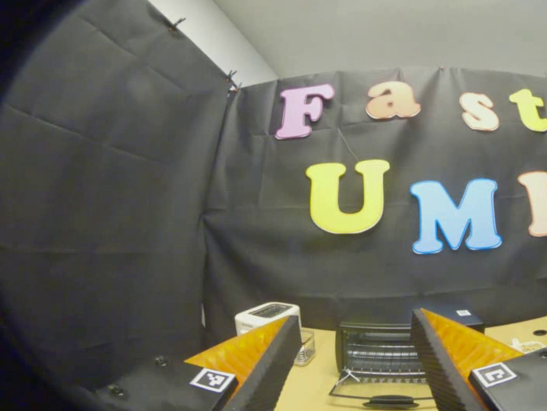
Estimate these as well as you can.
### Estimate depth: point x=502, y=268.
Approx. 616 millimeters.

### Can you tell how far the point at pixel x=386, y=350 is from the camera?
Approx. 564 millimeters.

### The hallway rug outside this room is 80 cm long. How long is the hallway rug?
80 cm

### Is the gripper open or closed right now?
Open

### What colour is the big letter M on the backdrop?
The letter M is blue.

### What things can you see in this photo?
Gripper fingers, toaster oven, white appliance, letters, dark curtain, table

